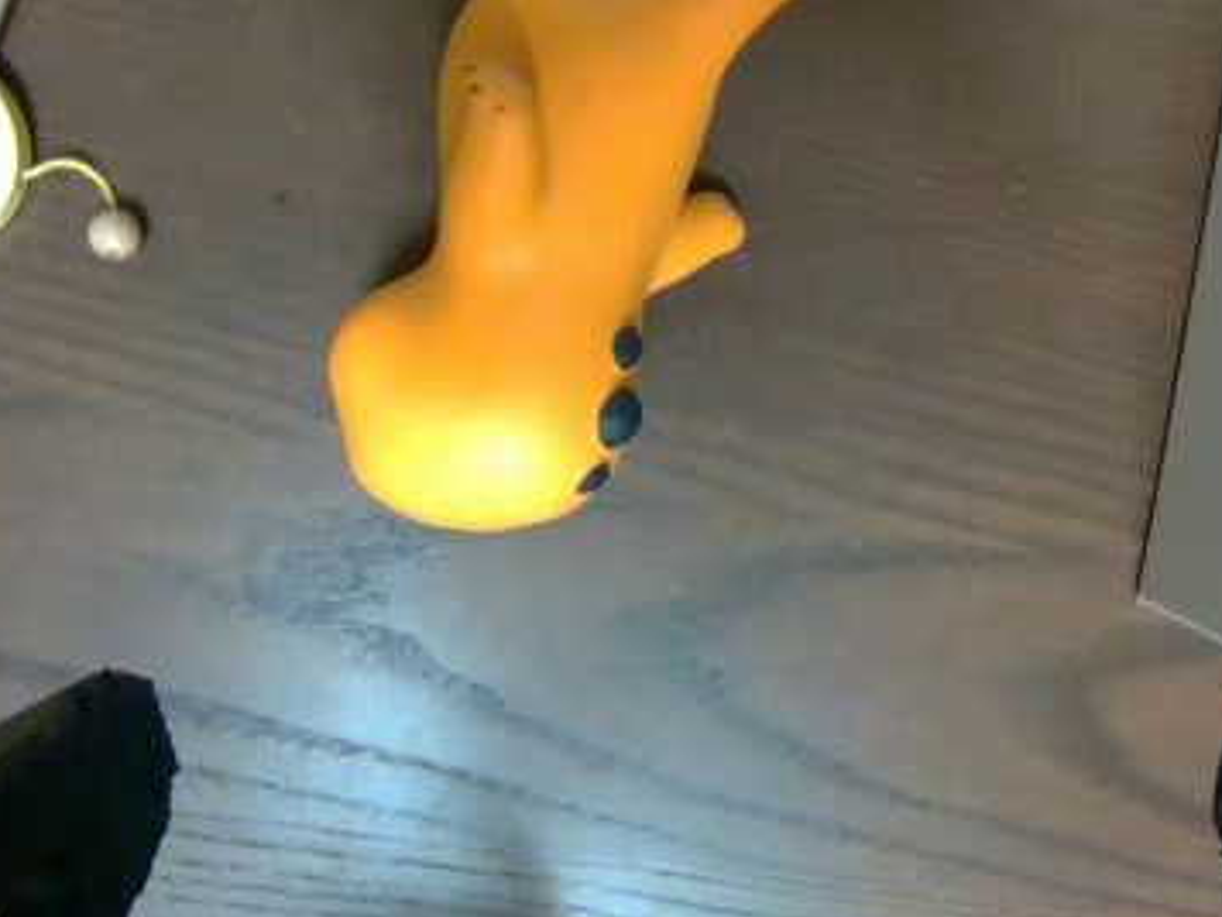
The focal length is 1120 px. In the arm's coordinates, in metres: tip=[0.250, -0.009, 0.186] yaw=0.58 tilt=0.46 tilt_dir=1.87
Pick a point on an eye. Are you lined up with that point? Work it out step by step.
Eye: at (619, 410)
Where the gripper would land: (579, 492)
Offset right in the picture: about 0.008 m
Offset up in the picture: about 0.018 m
Picture right, in the arm's axes = (cos(yaw), sin(yaw)) = (cos(0.58), sin(0.58)) = (0.836, 0.548)
Picture up, in the arm's axes = (-sin(yaw), cos(yaw)) = (-0.548, 0.836)
Move = offset right * picture right + offset up * picture up = 0.008 * (0.836, 0.548) + 0.018 * (-0.548, 0.836) = (-0.003, 0.019) m
Target = tip + move = (0.250, -0.009) + (-0.003, 0.019) = (0.247, 0.010) m
Length of the move = sqrt((-0.003)^2 + 0.019^2) = 0.019 m
Lined up (within 0.02 m)? 0.019 < 0.02, so yes
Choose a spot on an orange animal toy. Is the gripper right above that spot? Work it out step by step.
Orange animal toy: at (489, 345)
Where the gripper would land: (579, 492)
Offset right in the picture: about -0.019 m
Offset up in the picture: about 0.031 m
Picture right, in the arm's axes = (cos(yaw), sin(yaw)) = (cos(0.58), sin(0.58)) = (0.836, 0.548)
Picture up, in the arm's axes = (-sin(yaw), cos(yaw)) = (-0.548, 0.836)
Move = offset right * picture right + offset up * picture up = -0.019 * (0.836, 0.548) + 0.031 * (-0.548, 0.836) = (-0.033, 0.016) m
Target = tip + move = (0.250, -0.009) + (-0.033, 0.016) = (0.217, 0.007) m
Length of the move = sqrt((-0.033)^2 + 0.016^2) = 0.037 m
Lined up (within 0.02 m)? 0.037 >= 0.02, so no
